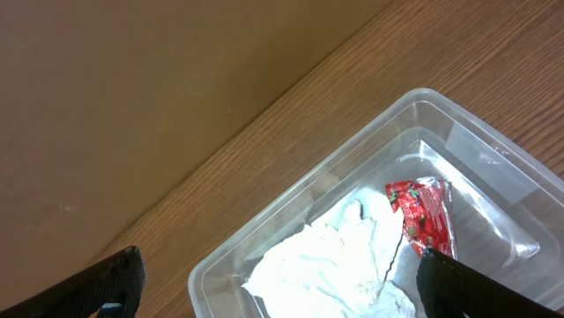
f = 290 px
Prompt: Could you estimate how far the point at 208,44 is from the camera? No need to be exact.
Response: ~34 cm.

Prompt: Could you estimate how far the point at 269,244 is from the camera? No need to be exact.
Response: ~38 cm.

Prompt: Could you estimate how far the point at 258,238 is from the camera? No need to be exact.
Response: ~36 cm.

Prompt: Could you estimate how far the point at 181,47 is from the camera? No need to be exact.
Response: ~32 cm.

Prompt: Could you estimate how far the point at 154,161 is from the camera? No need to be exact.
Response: ~43 cm.

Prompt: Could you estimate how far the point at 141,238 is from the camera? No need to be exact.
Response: ~49 cm.

